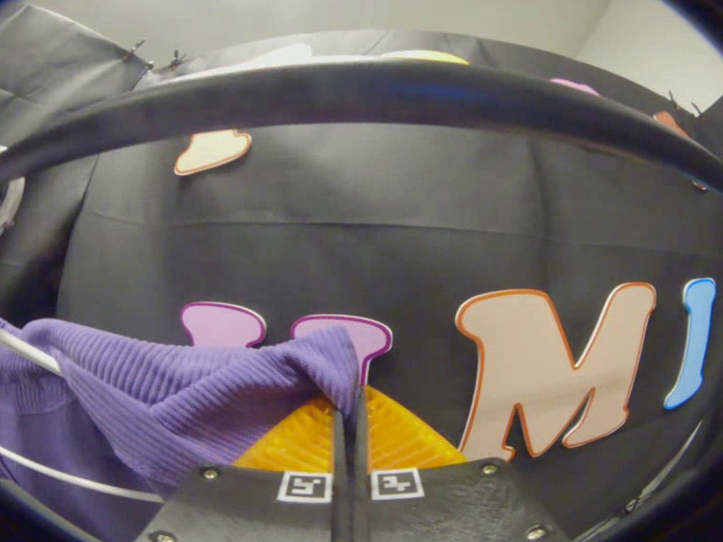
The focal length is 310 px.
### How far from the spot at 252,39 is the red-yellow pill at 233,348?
red-yellow pill not visible

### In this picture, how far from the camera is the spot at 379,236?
around 38.4 cm

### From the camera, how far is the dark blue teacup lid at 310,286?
can't see any dark blue teacup lid

